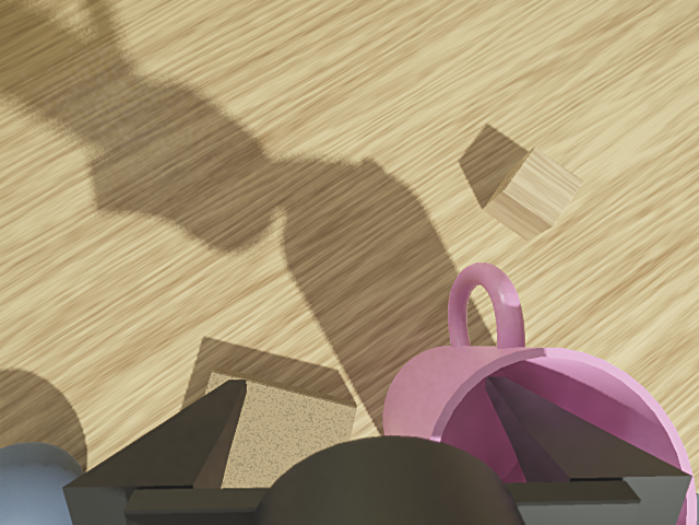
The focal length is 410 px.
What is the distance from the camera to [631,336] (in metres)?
0.25

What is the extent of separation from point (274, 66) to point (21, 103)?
162 mm

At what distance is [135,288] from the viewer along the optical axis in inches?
9.58

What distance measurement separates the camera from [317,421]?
0.695 feet

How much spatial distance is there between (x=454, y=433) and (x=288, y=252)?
0.14m

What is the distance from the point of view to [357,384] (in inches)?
9.31

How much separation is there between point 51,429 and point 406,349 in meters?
0.20

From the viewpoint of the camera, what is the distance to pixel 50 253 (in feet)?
0.81

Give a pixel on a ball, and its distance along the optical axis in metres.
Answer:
(35, 483), 0.182 metres

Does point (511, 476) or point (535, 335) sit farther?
point (535, 335)

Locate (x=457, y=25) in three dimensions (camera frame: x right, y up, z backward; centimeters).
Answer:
(7.4, 16.2, -28.3)

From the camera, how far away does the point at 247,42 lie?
27.6 cm

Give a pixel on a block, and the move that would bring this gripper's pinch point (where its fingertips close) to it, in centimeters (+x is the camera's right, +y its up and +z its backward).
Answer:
(533, 195), offset (9.4, 7.9, -8.0)

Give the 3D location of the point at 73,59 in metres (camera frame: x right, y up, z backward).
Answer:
(-0.180, 0.132, -0.270)

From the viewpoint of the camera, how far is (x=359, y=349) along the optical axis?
0.24 meters

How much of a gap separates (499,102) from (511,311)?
0.590 ft

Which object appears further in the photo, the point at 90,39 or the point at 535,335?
the point at 90,39

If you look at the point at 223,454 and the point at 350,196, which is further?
the point at 350,196

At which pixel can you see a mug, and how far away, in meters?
[559,382], 0.176 meters

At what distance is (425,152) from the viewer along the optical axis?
26.5 cm
